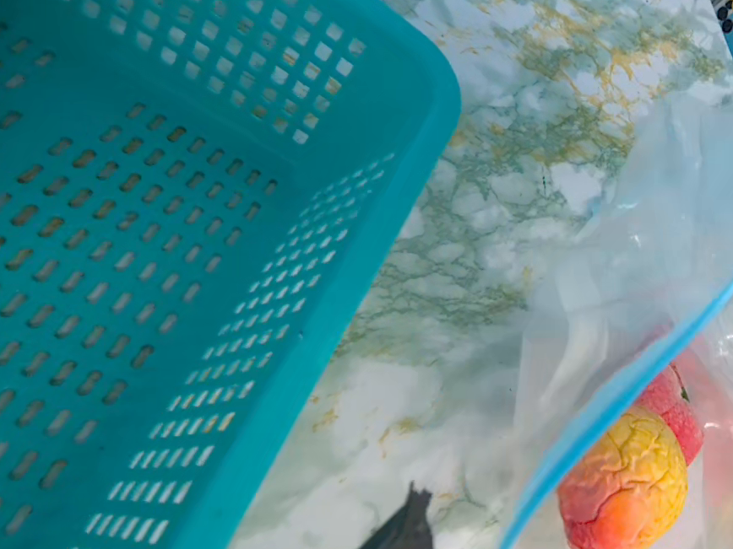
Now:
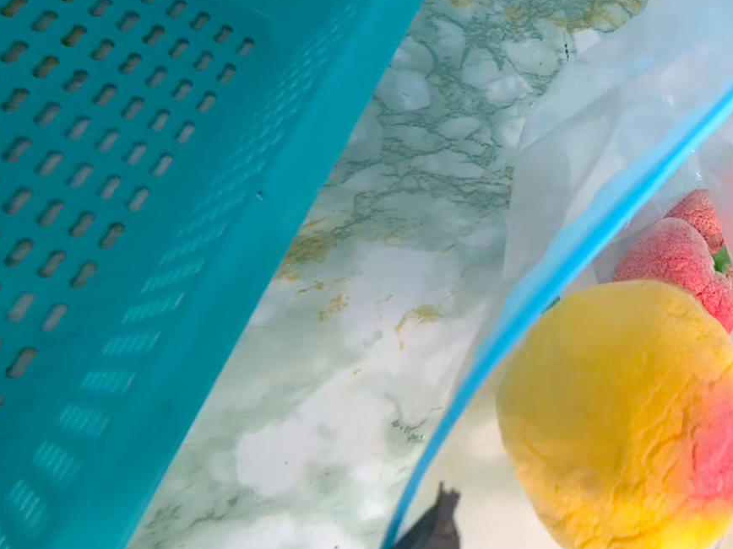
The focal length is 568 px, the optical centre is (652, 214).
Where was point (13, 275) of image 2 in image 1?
[55, 394]
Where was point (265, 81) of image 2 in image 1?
[285, 217]
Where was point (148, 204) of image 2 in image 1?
[176, 327]
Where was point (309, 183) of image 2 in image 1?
[339, 323]
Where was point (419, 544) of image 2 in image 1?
on the gripper
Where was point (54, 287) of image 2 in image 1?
[89, 404]
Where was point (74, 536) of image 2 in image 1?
out of view
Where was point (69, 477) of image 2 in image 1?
out of view
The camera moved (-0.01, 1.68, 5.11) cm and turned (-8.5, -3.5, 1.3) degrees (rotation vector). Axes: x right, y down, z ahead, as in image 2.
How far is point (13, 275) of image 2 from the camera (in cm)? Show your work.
Same point in image 1: (55, 394)
Lens distortion: small, but non-square pixels can throw off triangulation
Depth ≈ 19.7 cm
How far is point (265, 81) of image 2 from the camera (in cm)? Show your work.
Same point in image 1: (285, 217)
Lens distortion: small, but non-square pixels can throw off triangulation
Depth ≈ 25.7 cm
